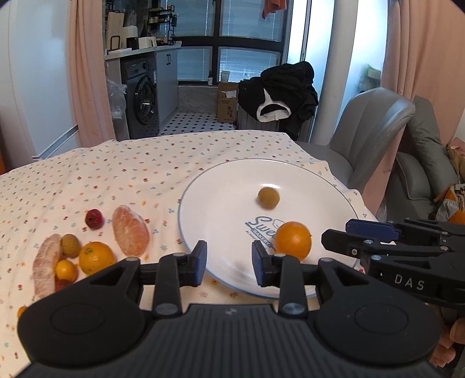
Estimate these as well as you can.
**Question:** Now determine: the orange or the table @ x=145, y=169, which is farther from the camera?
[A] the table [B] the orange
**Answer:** A

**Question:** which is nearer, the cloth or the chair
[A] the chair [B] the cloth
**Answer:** B

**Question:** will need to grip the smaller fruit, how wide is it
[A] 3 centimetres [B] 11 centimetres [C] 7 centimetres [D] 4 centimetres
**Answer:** A

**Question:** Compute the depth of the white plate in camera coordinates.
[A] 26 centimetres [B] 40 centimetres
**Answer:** A

